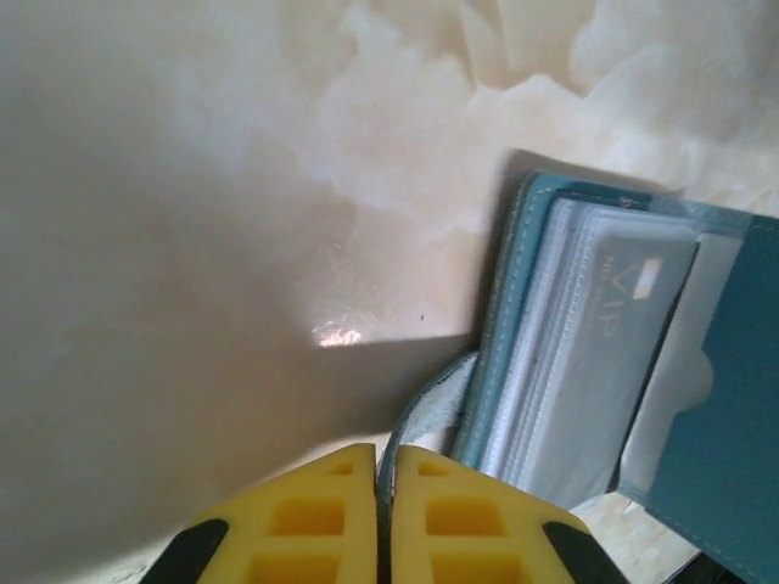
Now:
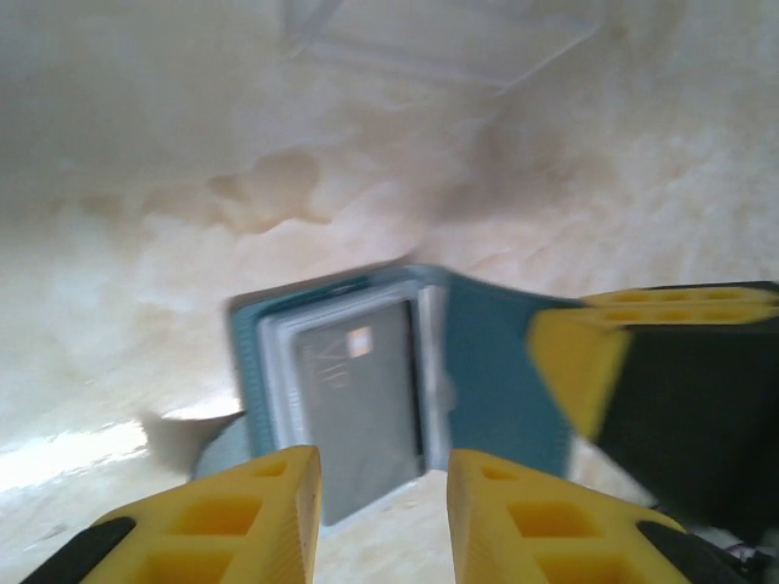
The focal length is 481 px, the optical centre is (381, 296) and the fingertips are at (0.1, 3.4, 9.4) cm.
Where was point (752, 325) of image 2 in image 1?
out of view
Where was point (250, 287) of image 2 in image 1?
[468, 181]
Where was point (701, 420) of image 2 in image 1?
out of view
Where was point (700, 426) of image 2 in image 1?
out of view
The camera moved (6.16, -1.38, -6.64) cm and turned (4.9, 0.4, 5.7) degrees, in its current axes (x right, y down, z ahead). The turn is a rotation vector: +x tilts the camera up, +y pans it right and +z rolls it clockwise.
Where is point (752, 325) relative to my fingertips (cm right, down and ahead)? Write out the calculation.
Match in image 1: out of view, so can't triangulate
Depth by eye ≈ 11.0 cm
Right of the camera = (x - centre x) * depth / focal length = (752 - 381) * 11.0 / 481 = 8.5 cm
Down from the camera = (y - centre y) * depth / focal length = (325 - 296) * 11.0 / 481 = 0.7 cm
From the fingertips = (right, down, depth) - fingertips = (8.5, 0.7, 11.0) - (0.1, 3.4, 9.4) = (8.4, -2.7, 1.6) cm
Between the fingers? no
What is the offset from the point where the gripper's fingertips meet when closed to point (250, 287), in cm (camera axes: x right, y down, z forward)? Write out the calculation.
Match in image 1: (468, 181)
Lens distortion: small
Corrected for the turn = (468, 181) rotated by (-4.9, -0.4, -5.7) degrees = (453, 216)
Disparity in x = 453 - 250 = 203 px
Pixels from centre = 453 - 381 = 72 px
Depth = (focal length * move right - pixels from centre * move ahead) / disparity = (481 * 6.16 - 72 * (-6.64)) / 203 = (2962.96 - (-478.08)) / 203 = 3441.04 / 203 = 17.0 cm
Right of the camera = (x - centre x) * depth / focal length = (250 - 381) * 17.0 / 481 = -4.6 cm
Down from the camera = (y - centre y) * depth / focal length = (287 - 296) * 17.0 / 481 = -0.3 cm
From the fingertips = (right, down, depth) - fingertips = (-4.6, -0.3, 17.0) - (0.1, 3.4, 9.4) = (-4.7, -3.7, 7.6) cm
Between the fingers? no
